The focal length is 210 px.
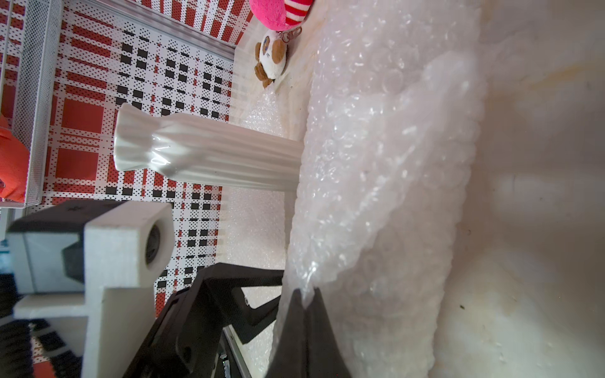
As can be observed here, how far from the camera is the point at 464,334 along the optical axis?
0.386 feet

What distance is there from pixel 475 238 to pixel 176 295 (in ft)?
0.65

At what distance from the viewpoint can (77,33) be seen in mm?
542

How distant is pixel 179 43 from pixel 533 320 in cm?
89.0

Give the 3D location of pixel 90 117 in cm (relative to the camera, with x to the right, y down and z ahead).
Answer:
(-56.0, -16.8, 55.2)

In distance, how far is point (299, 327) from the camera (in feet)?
0.23

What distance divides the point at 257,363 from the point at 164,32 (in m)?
0.83

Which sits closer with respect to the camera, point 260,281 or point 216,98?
point 260,281

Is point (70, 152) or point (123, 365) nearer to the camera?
point (123, 365)

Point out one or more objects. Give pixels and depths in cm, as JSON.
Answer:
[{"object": "vase", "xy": [210, 157], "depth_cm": 18.9}]

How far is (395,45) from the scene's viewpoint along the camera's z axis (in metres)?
0.08

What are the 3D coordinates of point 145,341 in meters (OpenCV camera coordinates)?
(-0.091, 0.084, 0.122)

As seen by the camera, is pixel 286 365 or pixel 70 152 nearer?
pixel 286 365

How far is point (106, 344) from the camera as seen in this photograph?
9.2cm

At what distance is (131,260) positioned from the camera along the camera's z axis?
3.47 inches

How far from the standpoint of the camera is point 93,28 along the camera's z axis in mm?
558

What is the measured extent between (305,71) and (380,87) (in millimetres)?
245

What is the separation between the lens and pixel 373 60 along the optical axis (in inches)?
3.12
